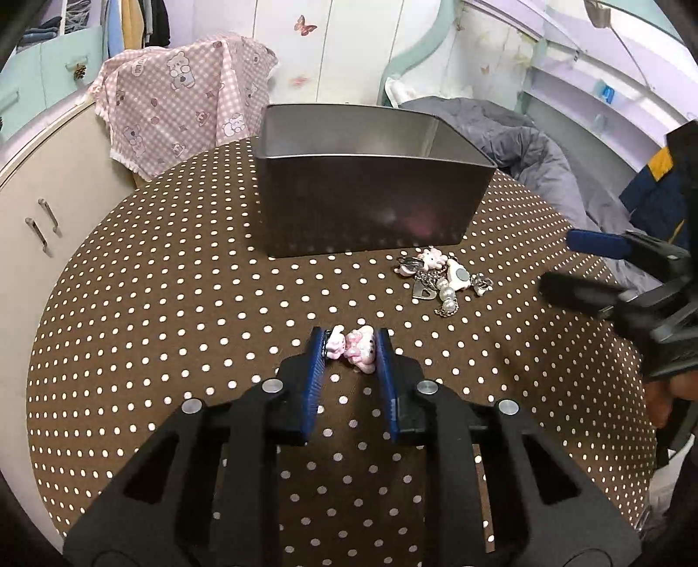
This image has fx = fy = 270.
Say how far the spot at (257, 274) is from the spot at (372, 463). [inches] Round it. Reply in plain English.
distance from the spot at (257, 274) to the spot at (372, 463) is roughly 5 in
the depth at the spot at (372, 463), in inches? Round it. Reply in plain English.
In camera coordinates, the spot at (372, 463) has a depth of 4 in.
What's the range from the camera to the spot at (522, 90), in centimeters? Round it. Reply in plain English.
The distance from the camera to the spot at (522, 90) is 141 cm.
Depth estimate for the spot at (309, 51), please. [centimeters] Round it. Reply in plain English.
The z-distance from the camera to the spot at (309, 51) is 111 cm.
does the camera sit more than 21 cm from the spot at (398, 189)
No.
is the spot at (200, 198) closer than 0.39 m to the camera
Yes.
